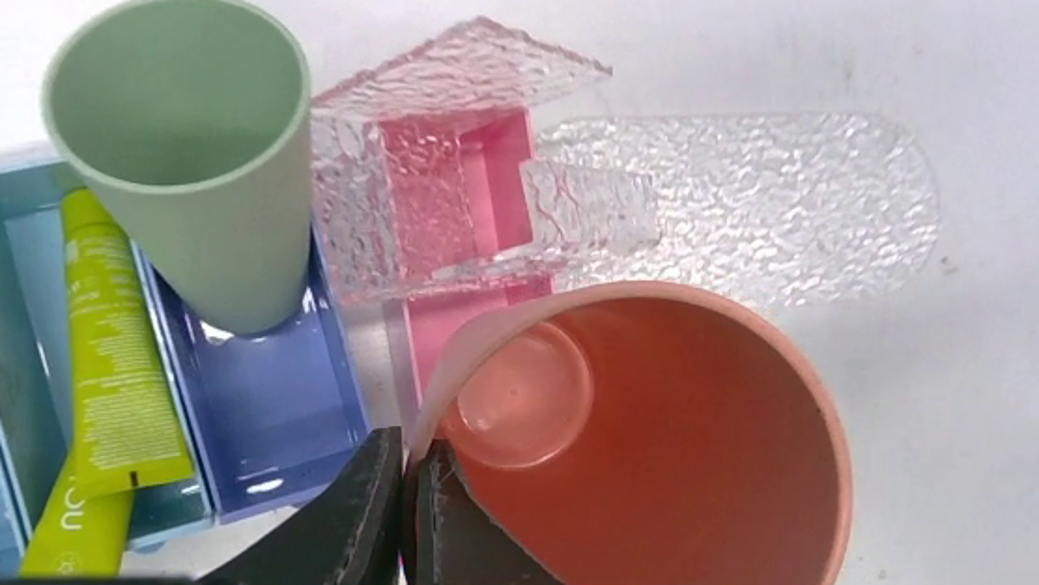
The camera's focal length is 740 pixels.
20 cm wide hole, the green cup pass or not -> yes
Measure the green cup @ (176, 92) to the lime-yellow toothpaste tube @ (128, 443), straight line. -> 14.3 cm
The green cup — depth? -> 28.7 cm
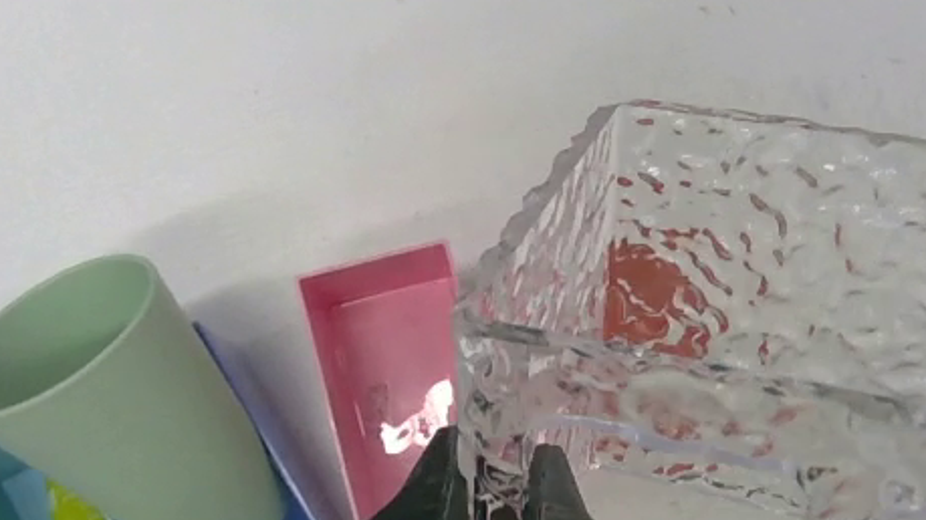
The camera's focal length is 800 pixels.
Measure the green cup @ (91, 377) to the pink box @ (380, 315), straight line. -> 18.0 cm
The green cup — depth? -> 26.8 cm
